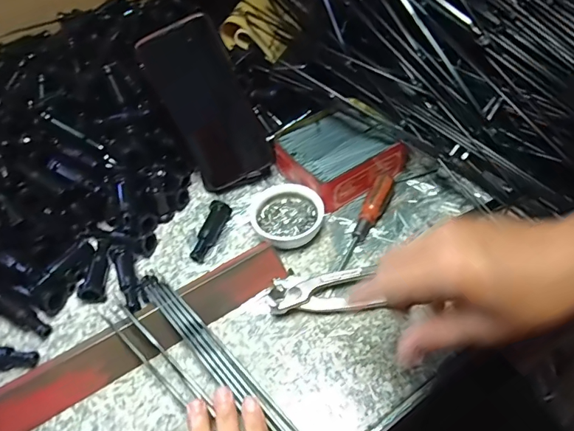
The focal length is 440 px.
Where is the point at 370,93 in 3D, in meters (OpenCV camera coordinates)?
(0.094, -0.138, 0.494)

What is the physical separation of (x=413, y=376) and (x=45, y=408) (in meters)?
0.29

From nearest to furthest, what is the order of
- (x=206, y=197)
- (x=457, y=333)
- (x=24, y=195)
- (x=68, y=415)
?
1. (x=457, y=333)
2. (x=68, y=415)
3. (x=24, y=195)
4. (x=206, y=197)

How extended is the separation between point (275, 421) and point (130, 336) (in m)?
0.14

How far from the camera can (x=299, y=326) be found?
38.6cm

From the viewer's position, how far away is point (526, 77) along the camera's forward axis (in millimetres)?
426

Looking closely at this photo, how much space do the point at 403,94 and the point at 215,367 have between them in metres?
0.34

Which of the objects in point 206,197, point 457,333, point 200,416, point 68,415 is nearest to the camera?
point 457,333

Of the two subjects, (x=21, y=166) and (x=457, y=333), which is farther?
(x=21, y=166)

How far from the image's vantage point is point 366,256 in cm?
43.2

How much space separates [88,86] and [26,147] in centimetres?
9.7

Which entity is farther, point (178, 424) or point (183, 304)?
point (183, 304)

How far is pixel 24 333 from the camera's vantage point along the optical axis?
40.1 cm

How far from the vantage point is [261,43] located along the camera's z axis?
56.8 cm

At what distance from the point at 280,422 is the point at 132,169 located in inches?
11.49

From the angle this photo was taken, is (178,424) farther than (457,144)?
No

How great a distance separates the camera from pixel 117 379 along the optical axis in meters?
0.36

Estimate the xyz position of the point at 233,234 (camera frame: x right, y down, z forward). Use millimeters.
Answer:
(-56, 20, 460)

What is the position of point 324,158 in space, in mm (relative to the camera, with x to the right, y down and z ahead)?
(41, -63, 481)

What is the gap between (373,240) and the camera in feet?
1.45

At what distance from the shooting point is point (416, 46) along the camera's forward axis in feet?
1.54

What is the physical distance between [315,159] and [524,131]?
0.22 m

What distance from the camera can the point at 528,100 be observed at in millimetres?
430
